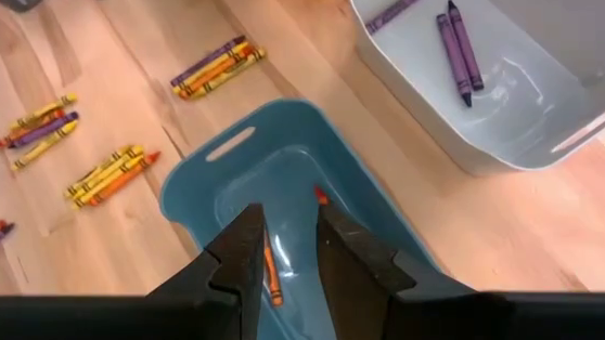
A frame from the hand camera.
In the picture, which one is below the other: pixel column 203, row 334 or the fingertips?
In the picture, pixel column 203, row 334 is below the fingertips.

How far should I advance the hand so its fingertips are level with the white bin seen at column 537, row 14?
That'd be 223 millimetres.

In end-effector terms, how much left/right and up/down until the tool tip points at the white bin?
219 millimetres right and 71 millimetres up to line up with the white bin.

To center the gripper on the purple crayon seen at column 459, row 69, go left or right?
I'd say right.

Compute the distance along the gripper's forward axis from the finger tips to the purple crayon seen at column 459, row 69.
227 millimetres ahead.

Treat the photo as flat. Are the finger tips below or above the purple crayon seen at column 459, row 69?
The finger tips appear below the purple crayon seen at column 459, row 69 in the photo.

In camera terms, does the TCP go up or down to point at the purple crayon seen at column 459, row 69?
Direction: up.

